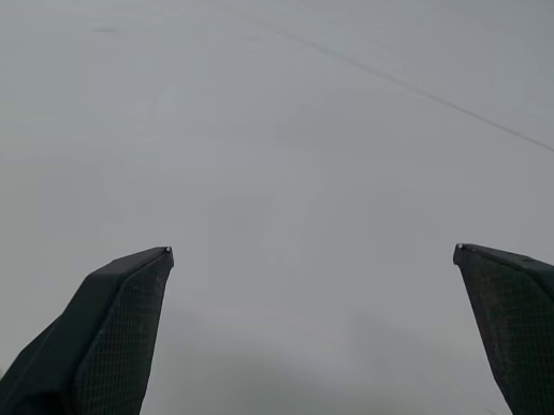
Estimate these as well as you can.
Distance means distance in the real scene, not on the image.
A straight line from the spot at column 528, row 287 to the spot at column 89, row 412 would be 75mm long.
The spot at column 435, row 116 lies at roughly 276mm from the camera.
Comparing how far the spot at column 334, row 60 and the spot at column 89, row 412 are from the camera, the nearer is the spot at column 89, row 412.
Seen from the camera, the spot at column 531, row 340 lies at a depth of 73mm.
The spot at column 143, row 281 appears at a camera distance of 83mm.
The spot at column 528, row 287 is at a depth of 75mm.
